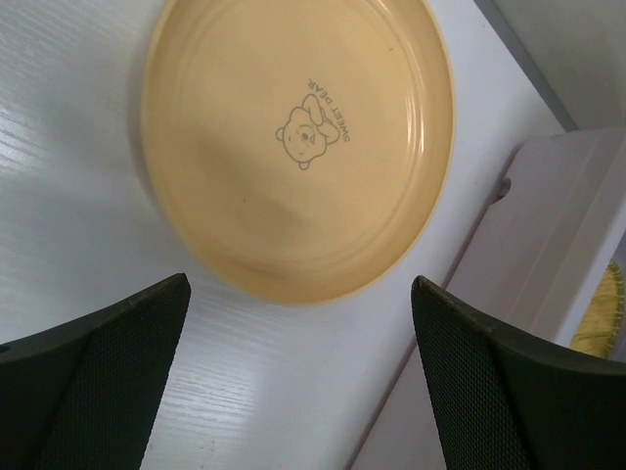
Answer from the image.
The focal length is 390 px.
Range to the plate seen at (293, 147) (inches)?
8.8 in
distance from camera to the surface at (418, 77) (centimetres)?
25.1 cm
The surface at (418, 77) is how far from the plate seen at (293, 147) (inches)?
3.9 in
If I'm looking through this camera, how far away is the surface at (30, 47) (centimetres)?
15.5 cm
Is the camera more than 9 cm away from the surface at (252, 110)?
yep
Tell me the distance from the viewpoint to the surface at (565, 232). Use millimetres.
257 mm
